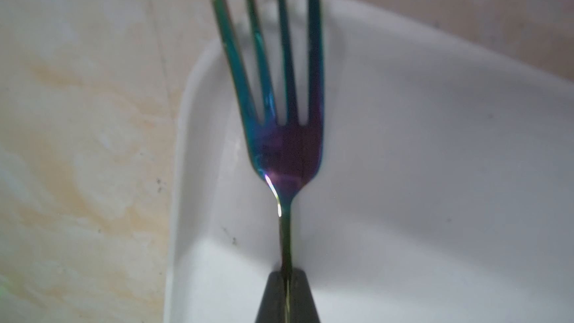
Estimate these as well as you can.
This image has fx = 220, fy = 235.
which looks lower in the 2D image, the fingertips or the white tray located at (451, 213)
the fingertips
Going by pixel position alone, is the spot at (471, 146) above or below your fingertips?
above
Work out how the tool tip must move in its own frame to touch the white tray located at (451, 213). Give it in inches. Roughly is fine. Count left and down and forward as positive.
-2, -1, +0
